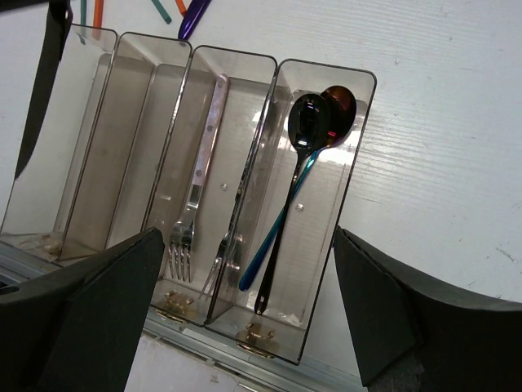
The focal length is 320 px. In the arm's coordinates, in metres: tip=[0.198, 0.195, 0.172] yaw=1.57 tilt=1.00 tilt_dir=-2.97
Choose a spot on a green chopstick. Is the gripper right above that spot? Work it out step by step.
Green chopstick: pixel (165, 14)
Where the gripper would land: (299, 233)
Offset right in the image ≈ -0.144 m
Offset up in the image ≈ 0.240 m
Image right, in the arm's axes = (cos(yaw), sin(yaw)) = (cos(1.57), sin(1.57)) = (0.001, 1.000)
Image up, in the arm's axes = (-sin(yaw), cos(yaw)) = (-1.000, 0.001)
Move = offset right × image right + offset up × image up = -0.144 × (0.001, 1.000) + 0.240 × (-1.000, 0.001) = (-0.240, -0.144) m
New position = tip + move = (0.198, 0.195) + (-0.240, -0.144) = (-0.042, 0.051) m
Distance to move = √((-0.240)² + (-0.144)²) = 0.280 m
Lined up (within 0.02 m)? 0.280 ≥ 0.02, so no
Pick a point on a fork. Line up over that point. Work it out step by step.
Fork: pixel (182, 234)
Where the gripper would land: (299, 233)
Offset right in the image ≈ -0.113 m
Offset up in the image ≈ -0.002 m
Image right, in the arm's axes = (cos(yaw), sin(yaw)) = (cos(1.57), sin(1.57)) = (0.001, 1.000)
Image up, in the arm's axes = (-sin(yaw), cos(yaw)) = (-1.000, 0.001)
Move = offset right × image right + offset up × image up = -0.113 × (0.001, 1.000) + (-0.002) × (-1.000, 0.001) = (0.002, -0.113) m
New position = tip + move = (0.198, 0.195) + (0.002, -0.113) = (0.200, 0.082) m
Distance to move = √(0.002² + (-0.113)²) = 0.113 m
Already lined up (within 0.02 m)? 0.113 ≥ 0.02, so no
